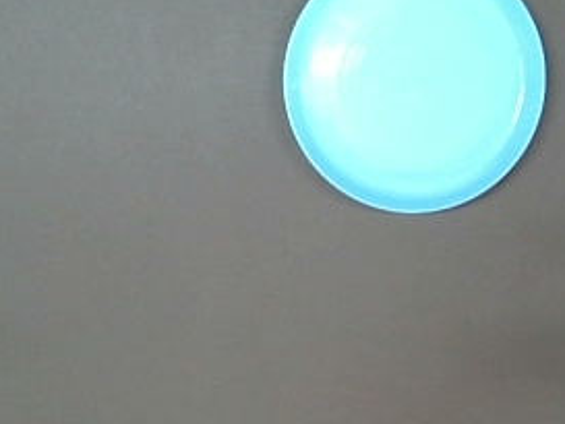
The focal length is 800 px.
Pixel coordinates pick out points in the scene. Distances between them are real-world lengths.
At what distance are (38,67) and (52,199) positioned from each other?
0.100 m

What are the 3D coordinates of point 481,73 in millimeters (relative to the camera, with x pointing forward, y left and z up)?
(567, -143, 99)

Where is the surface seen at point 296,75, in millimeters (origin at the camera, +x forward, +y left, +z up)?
(585, -12, 97)

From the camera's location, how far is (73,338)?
65.7 cm

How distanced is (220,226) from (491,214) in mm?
205

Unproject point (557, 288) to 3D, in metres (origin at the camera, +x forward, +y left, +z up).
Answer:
(0.579, -0.206, -0.057)

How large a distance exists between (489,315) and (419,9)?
0.230 m

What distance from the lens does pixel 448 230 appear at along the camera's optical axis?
1.937ft

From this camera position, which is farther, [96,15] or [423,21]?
[96,15]

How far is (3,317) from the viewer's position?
0.666 m

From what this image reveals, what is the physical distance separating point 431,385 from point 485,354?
4.8 centimetres

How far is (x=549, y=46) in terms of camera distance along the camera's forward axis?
0.562 m

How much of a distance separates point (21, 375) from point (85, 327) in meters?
0.069

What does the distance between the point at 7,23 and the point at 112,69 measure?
8.6 centimetres

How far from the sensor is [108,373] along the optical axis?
65.5 centimetres

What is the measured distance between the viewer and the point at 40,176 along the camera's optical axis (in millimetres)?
646

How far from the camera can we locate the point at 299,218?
2.005 feet

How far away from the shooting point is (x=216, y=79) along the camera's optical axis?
24.07 inches

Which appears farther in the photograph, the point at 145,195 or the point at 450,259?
the point at 145,195

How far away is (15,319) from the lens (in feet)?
2.178
